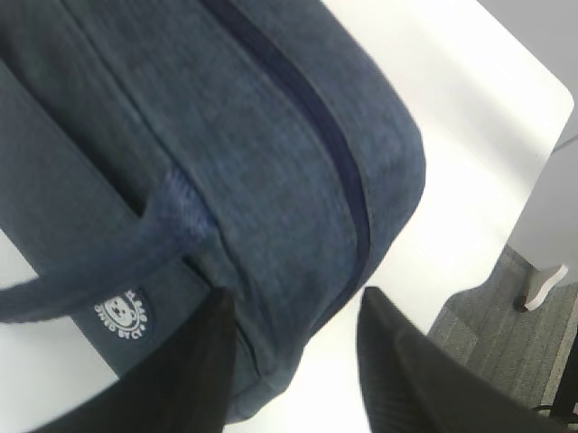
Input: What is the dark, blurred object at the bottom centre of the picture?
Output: The gripper's fingers
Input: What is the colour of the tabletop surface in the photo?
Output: White
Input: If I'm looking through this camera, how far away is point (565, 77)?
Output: 0.784 m.
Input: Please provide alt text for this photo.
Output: A dark blue fabric item with a strap and a round printed logo lies on a white surface, with dark gripper fingers in the foreground.
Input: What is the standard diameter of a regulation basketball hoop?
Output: A regulation basketball hoop has an inside diameter of 18 inches, or about 46 centimetres.
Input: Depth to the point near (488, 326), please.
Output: 1.385 m.
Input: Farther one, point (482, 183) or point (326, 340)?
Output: Point (482, 183).
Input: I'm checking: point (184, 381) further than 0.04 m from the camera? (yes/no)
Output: Yes.
